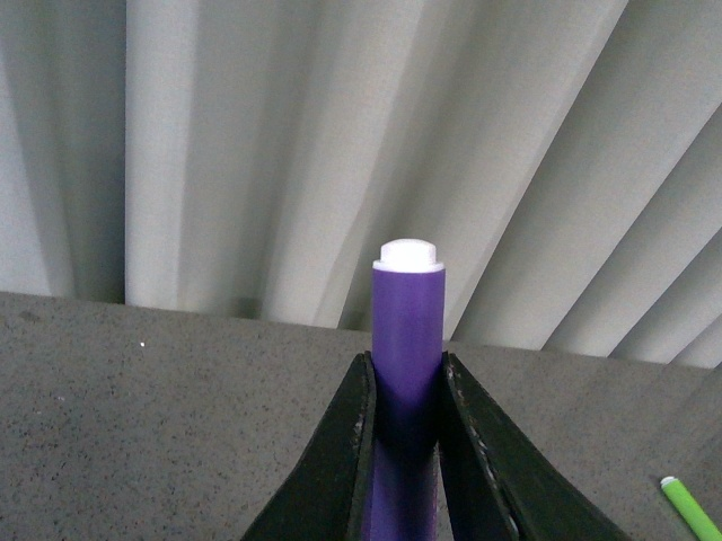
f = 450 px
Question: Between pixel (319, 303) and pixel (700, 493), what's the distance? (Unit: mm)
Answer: 402 mm

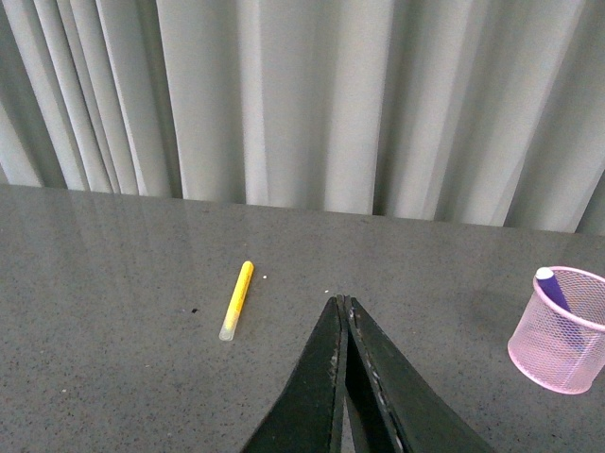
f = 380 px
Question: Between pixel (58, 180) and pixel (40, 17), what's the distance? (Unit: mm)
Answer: 305 mm

